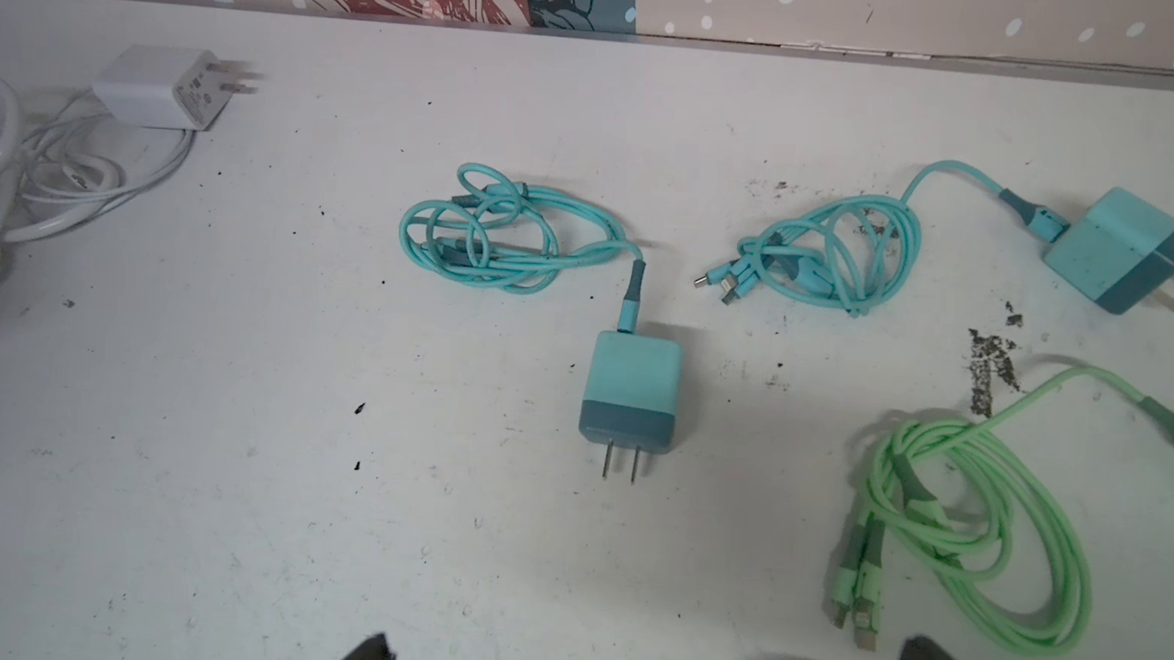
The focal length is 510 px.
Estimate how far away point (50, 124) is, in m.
0.351
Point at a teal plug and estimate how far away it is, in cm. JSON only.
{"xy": [633, 387], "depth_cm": 22.3}
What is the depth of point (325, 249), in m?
0.297
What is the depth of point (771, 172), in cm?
31.4
